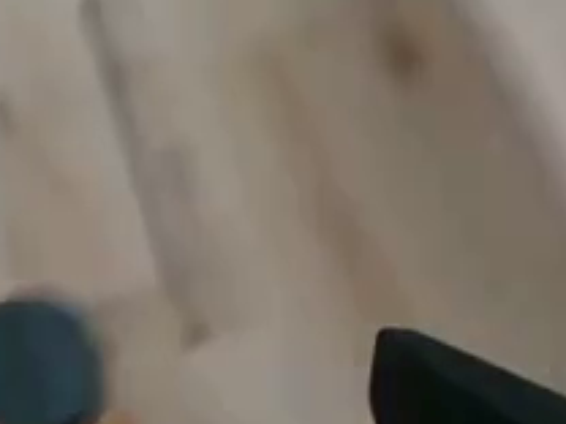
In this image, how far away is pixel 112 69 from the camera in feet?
1.414

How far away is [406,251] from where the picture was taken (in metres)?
0.400

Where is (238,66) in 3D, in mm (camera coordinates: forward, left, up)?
(436, 23, 70)

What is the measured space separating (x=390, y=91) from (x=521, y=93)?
0.572 feet

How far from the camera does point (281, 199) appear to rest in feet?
1.332

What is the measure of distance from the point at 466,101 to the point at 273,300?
0.132 meters

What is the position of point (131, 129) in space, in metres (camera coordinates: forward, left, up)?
(0.417, 0.072, 0.039)

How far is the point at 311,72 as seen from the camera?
437 mm

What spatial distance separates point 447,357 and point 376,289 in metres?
0.289

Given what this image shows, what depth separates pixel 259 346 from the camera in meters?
0.376

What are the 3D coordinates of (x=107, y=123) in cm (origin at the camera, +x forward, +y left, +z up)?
(41.7, 8.3, 4.2)

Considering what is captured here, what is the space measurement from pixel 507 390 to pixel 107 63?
1.200 feet

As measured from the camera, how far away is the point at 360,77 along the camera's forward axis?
1.433ft

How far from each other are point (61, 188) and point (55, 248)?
1.20 inches

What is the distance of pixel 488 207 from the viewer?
1.351ft

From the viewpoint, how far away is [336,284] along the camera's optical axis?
0.390 meters

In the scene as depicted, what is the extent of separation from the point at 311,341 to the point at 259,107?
0.115m

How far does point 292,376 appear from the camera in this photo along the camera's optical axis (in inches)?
14.63
